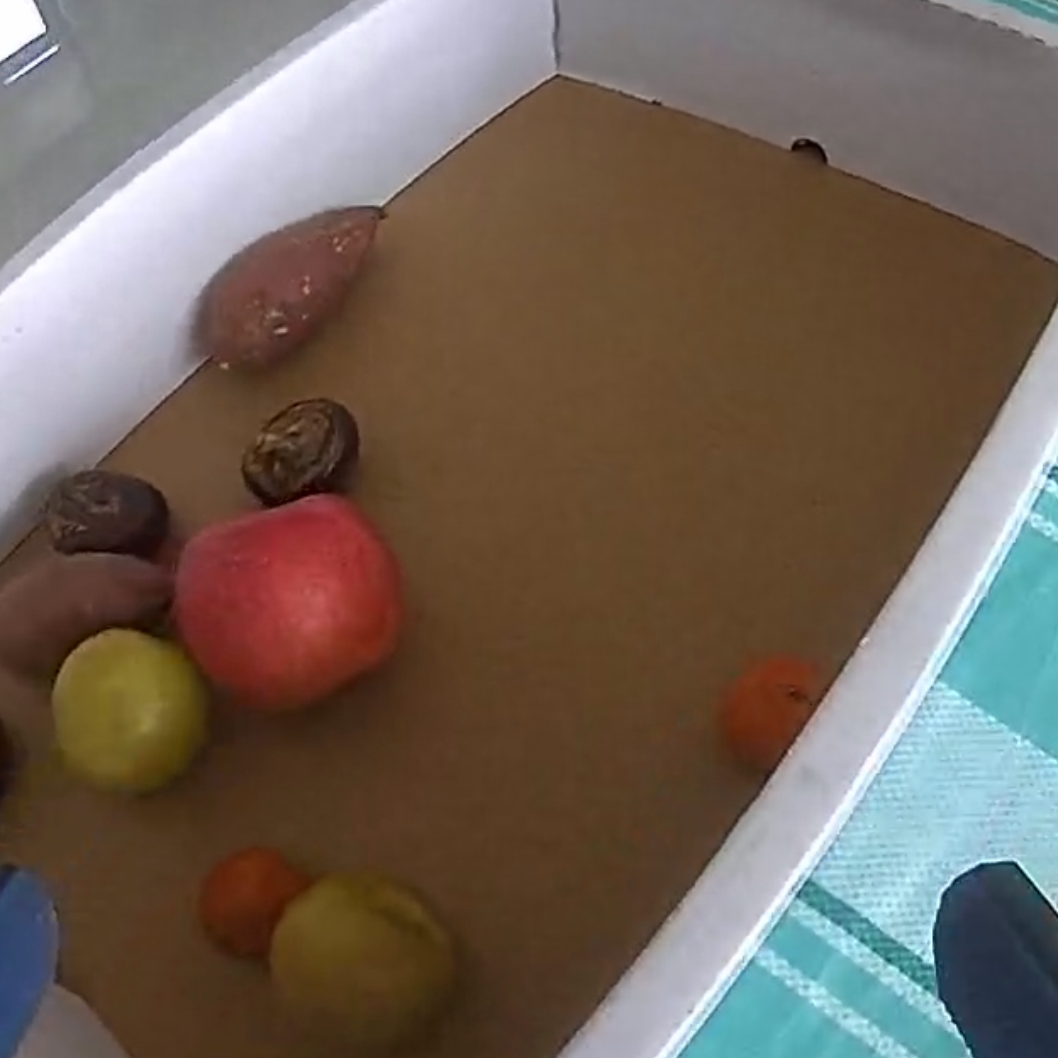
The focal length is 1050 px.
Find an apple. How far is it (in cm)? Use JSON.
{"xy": [289, 607], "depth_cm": 28.7}
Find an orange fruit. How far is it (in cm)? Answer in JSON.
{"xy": [770, 701], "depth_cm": 28.1}
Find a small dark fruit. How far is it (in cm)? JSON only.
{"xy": [100, 509], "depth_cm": 35.3}
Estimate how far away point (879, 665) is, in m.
0.20
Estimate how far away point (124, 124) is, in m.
1.55
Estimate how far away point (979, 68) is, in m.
0.34
